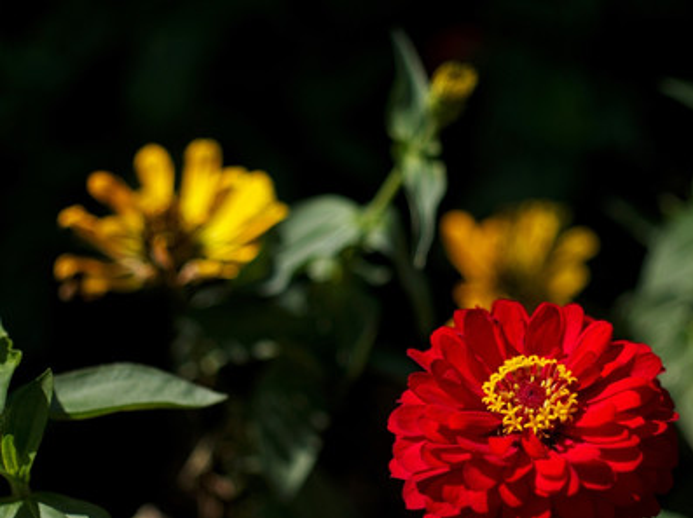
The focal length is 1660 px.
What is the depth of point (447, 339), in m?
0.381
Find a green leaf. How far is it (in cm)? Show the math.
Pixel: (124, 391)
Endpoints: (54, 395), (224, 395)
Apparent span = 224 - 54 = 170 px
Real span ~ 4.2 cm
Distance = focal length * real span / apparent span = 1660 * 4.2 / 170 = 41.0 cm
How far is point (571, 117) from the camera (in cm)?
68.2
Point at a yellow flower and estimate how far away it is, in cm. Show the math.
Pixel: (170, 224)
Endpoints: (56, 260), (273, 190)
Apparent span = sqrt((273 - 56)**2 + (260 - 190)**2) = 228 px
Real span ~ 7.1 cm
Distance = focal length * real span / apparent span = 1660 * 7.1 / 228 = 51.7 cm
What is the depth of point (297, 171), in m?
0.685
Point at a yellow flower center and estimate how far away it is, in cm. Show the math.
Pixel: (531, 395)
Endpoints: (482, 391), (576, 398)
Apparent span = sqrt((576 - 482)**2 + (398 - 391)**2) = 94 px
Real span ~ 2.2 cm
Distance = focal length * real span / apparent span = 1660 * 2.2 / 94 = 38.9 cm
